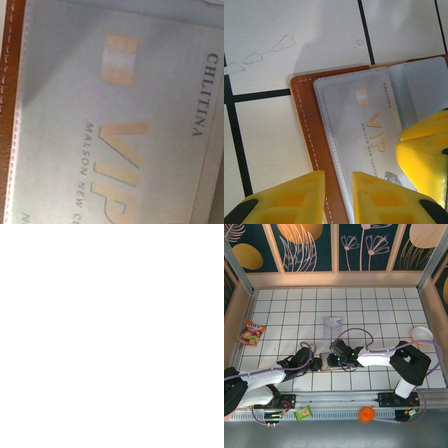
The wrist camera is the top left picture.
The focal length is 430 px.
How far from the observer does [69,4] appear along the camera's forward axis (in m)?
0.106

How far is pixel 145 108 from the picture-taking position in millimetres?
99

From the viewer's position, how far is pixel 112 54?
0.101 metres

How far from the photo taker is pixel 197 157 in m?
0.094

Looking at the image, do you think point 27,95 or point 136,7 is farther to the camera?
point 27,95

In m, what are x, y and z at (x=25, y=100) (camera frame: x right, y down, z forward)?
(-0.024, -0.003, 0.119)

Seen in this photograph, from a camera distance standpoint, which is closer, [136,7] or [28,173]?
[136,7]

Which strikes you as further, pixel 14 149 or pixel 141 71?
pixel 14 149

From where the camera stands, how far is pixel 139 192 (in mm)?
102

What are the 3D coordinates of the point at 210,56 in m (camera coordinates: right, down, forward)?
(0.021, -0.012, 0.090)

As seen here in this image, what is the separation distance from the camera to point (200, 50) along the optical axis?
0.091 m

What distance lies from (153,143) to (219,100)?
19 mm

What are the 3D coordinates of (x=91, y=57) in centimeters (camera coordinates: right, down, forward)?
(-0.5, -1.3, 10.4)

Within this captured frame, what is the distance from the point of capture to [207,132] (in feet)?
0.302

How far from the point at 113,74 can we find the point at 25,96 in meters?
0.030

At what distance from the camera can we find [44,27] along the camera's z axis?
111 mm

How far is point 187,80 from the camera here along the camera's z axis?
93 millimetres

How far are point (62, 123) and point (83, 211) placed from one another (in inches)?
0.92

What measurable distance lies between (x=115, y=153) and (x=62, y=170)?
0.69 inches

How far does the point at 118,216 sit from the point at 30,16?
57 millimetres
